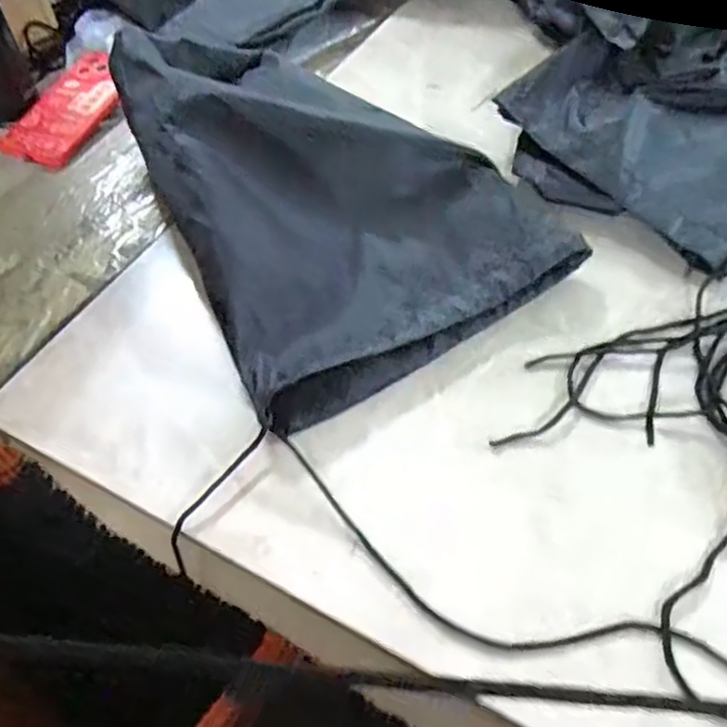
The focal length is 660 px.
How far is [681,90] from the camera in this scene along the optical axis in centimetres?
55.3

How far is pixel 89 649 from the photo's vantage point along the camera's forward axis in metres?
0.717

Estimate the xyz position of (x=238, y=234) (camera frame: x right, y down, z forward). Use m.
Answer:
(-0.092, -0.095, 0.483)

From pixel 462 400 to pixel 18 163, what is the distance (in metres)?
0.482

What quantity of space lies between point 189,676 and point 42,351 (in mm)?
429

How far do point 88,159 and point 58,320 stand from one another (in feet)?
0.663

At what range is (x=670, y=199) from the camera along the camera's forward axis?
0.514m

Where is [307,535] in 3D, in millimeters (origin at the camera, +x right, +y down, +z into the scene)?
(-33, 102, 390)

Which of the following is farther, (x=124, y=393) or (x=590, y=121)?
(x=590, y=121)

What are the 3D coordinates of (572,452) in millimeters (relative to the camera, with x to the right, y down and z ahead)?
(132, 56, 415)

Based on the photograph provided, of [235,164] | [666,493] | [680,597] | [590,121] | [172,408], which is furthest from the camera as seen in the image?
[590,121]

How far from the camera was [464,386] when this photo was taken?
0.447 m

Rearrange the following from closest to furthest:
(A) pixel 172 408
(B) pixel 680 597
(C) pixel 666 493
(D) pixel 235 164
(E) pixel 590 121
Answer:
1. (B) pixel 680 597
2. (C) pixel 666 493
3. (A) pixel 172 408
4. (D) pixel 235 164
5. (E) pixel 590 121

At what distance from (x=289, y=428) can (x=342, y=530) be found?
0.252ft

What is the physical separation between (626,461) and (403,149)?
28.6 centimetres

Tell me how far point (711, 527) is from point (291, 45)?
2.022 feet

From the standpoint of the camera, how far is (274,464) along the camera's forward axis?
41.9 centimetres

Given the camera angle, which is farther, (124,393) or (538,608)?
(124,393)

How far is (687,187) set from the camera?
0.517m

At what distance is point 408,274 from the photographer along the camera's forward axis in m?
0.475

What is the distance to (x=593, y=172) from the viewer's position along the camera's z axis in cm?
53.2

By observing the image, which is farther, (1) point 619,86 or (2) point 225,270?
(1) point 619,86

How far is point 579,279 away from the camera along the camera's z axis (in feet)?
1.637
